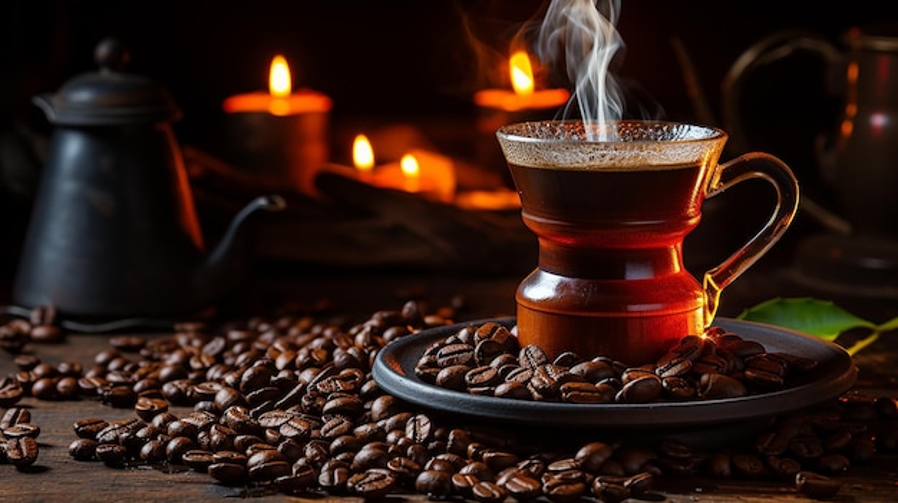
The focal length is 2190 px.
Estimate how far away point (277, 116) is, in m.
1.18
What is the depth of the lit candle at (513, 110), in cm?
117.1
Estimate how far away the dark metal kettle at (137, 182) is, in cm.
95.3
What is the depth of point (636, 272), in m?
0.74
